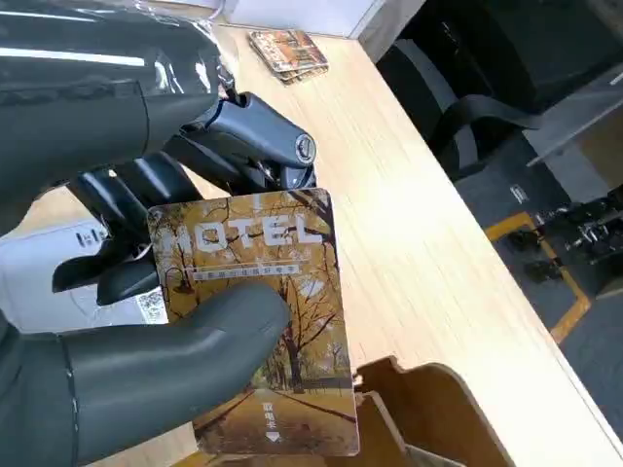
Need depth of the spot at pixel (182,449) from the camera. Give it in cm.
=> ~20.5 cm.
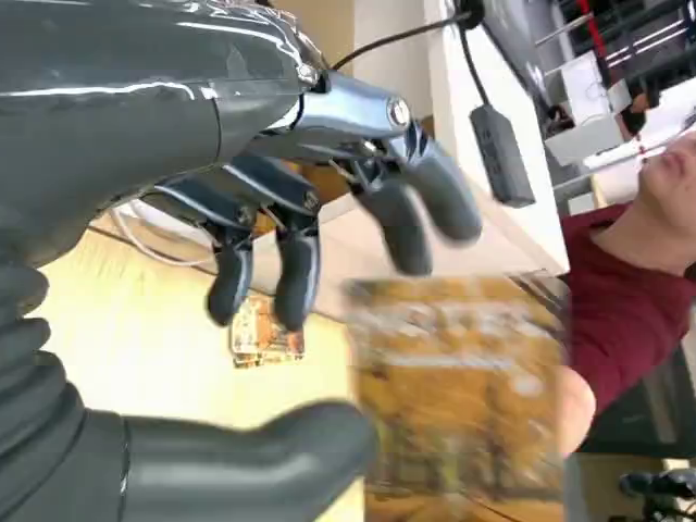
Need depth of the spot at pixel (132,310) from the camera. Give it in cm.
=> ~35.9 cm.
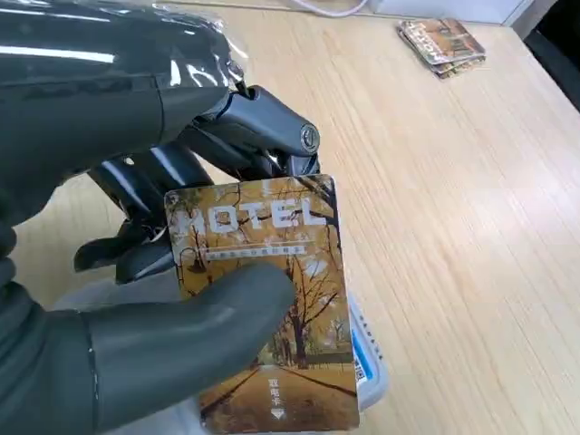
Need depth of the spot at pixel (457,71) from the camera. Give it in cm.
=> ~36.7 cm.
